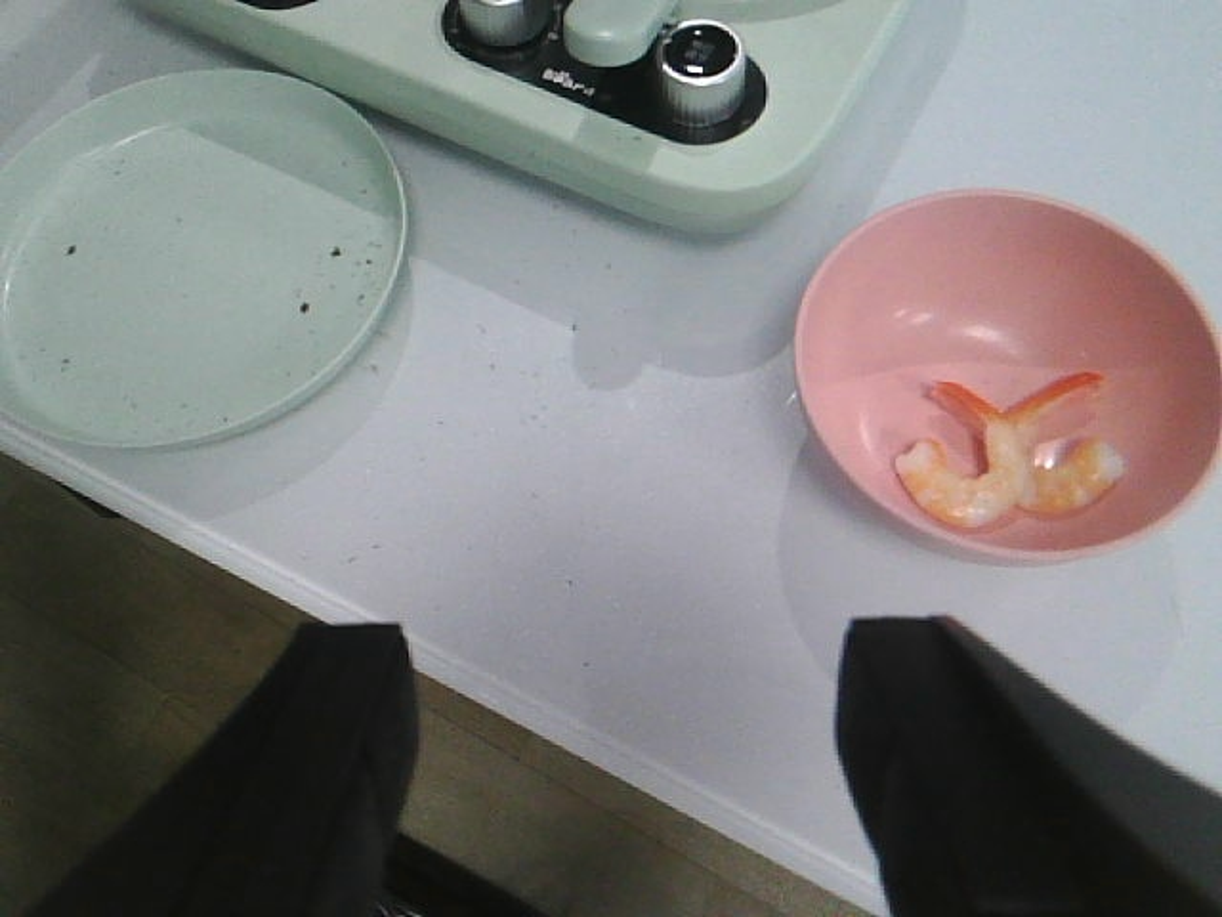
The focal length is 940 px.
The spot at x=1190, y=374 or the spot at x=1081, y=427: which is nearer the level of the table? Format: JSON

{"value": "spot at x=1081, y=427"}

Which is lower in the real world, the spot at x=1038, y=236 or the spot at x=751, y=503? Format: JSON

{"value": "spot at x=751, y=503"}

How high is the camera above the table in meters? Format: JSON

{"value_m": 0.331}

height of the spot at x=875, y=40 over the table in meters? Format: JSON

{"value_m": 0.060}

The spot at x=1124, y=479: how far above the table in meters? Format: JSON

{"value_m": 0.029}

